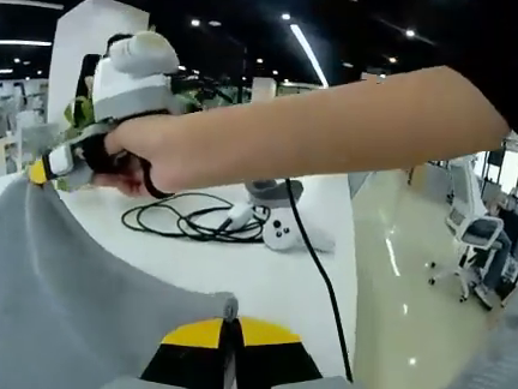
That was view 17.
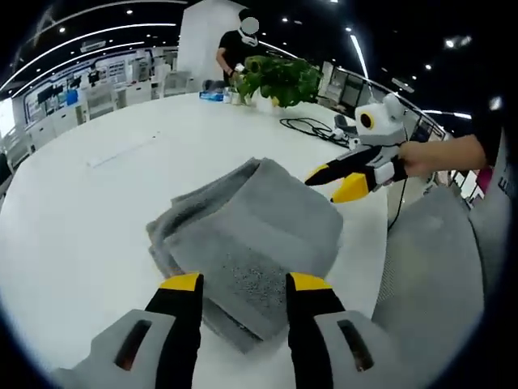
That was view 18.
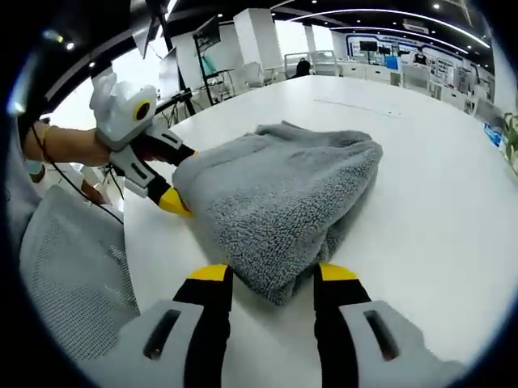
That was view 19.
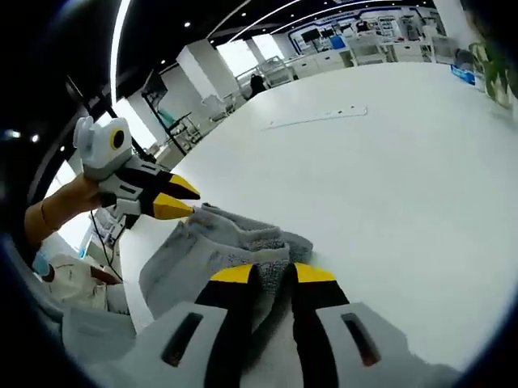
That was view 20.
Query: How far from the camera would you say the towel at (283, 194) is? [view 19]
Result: About 12.3 cm from the camera.
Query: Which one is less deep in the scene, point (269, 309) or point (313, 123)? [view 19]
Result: Pretty sure it's point (269, 309).
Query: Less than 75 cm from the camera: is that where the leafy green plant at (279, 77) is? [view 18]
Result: yes
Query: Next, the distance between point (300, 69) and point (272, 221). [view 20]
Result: 274.8 cm or so.
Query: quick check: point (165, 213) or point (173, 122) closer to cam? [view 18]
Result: Point (165, 213) is closest.
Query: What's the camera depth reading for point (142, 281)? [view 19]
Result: The depth is 14.0 cm.
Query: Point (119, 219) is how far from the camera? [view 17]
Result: I'd say 47.2 cm.
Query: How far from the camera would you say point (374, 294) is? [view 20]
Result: Its depth is about 10.1 cm.
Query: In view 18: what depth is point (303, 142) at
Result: It's 51.1 cm away.
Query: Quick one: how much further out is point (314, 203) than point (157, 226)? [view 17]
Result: Estimated 27.8 cm.
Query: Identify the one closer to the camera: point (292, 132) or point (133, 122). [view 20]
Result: The closer one is point (292, 132).
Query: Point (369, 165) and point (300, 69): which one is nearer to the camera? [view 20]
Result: Closer: point (369, 165)
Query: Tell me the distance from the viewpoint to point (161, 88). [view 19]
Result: About 72.4 cm.
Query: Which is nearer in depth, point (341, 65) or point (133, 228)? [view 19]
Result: That would be point (133, 228).
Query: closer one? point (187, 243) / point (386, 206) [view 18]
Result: Going with point (187, 243).
